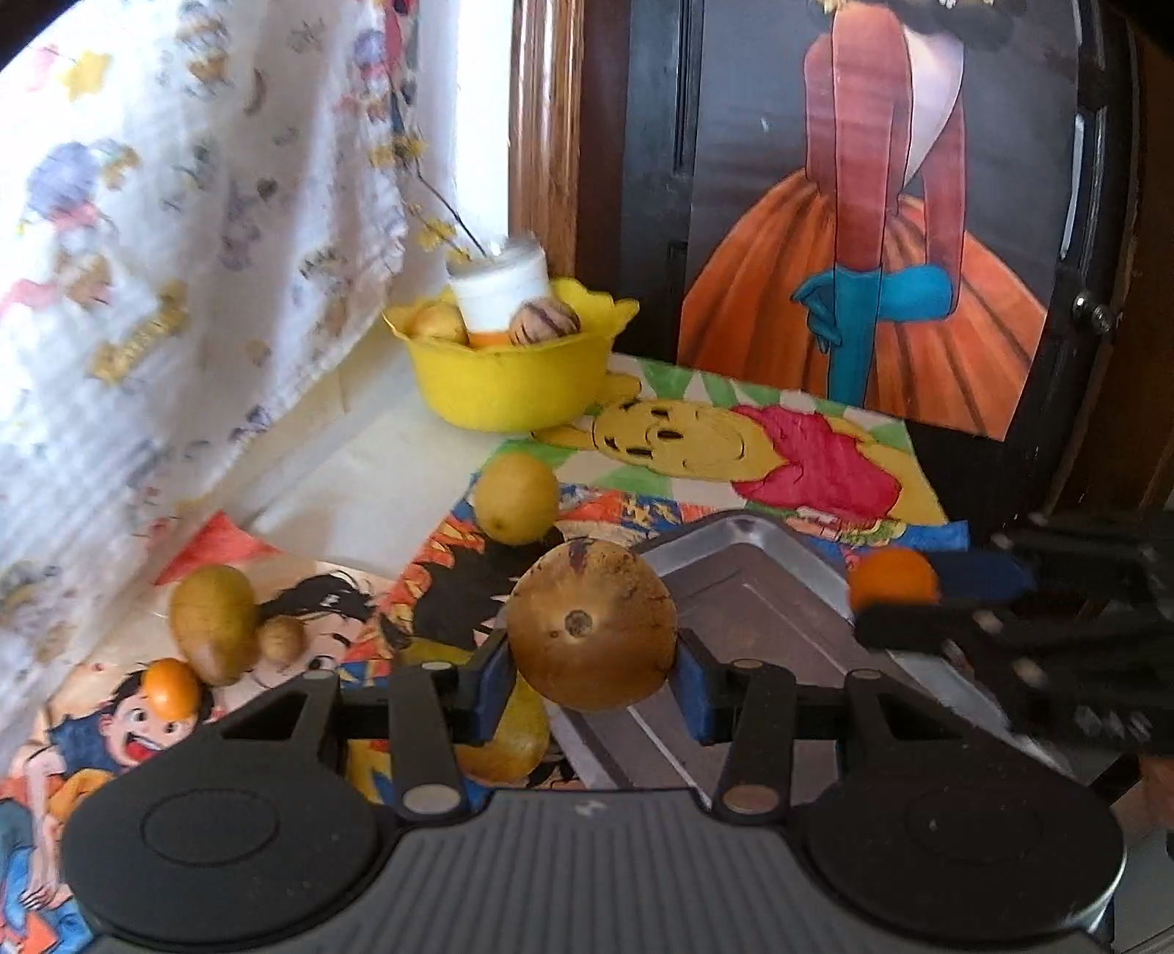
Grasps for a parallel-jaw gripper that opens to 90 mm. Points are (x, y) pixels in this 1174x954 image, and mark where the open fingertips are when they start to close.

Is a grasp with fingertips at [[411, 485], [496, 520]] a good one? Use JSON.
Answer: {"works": false, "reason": "finger_hits_object"}

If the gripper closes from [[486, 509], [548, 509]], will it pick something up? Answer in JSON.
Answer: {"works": false, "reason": "too_narrow"}

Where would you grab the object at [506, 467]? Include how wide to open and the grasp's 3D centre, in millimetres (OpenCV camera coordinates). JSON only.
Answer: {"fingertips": [[459, 514], [575, 506]], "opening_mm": 74, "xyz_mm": [-47, 1, 343]}

